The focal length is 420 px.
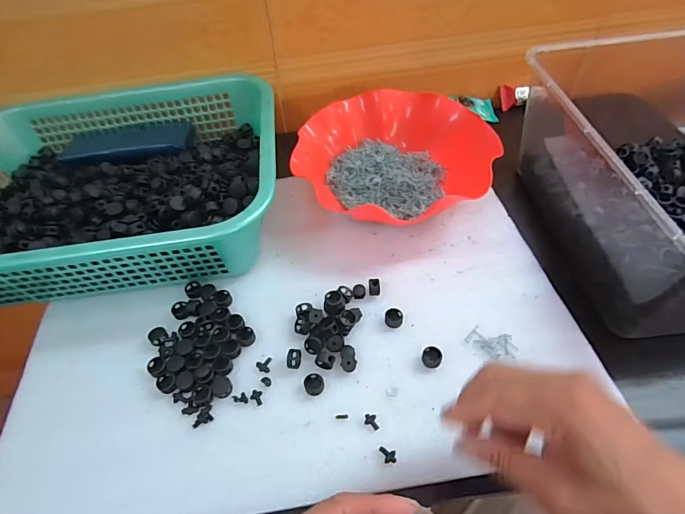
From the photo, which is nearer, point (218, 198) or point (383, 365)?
point (383, 365)

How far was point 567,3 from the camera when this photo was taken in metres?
0.574

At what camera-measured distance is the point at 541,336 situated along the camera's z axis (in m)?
0.392

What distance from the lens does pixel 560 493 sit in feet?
0.771

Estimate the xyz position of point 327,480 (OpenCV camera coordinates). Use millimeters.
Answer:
(-12, 171, 326)

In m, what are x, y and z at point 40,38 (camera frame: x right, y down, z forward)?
(-0.376, -0.271, 0.505)

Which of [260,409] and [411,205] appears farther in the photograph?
[411,205]

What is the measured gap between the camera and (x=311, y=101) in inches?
24.57

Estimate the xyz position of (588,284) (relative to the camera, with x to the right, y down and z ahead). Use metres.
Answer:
(0.240, 0.027, 0.421)

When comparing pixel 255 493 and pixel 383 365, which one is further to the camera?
pixel 383 365

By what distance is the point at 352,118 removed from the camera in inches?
21.66

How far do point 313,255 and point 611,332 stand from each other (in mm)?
301

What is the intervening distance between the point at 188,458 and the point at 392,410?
171 millimetres

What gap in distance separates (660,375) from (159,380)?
44.3 cm

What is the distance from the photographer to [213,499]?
1.053 feet

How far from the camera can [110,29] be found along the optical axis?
0.499 m

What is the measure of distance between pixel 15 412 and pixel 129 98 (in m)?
0.401

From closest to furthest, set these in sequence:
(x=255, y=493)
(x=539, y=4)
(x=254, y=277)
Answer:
(x=255, y=493) → (x=254, y=277) → (x=539, y=4)

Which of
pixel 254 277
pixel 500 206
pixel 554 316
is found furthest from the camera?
pixel 500 206

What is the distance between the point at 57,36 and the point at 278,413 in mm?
523

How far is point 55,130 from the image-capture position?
57.7 centimetres

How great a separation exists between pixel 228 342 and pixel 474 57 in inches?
20.16

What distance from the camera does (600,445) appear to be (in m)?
0.220
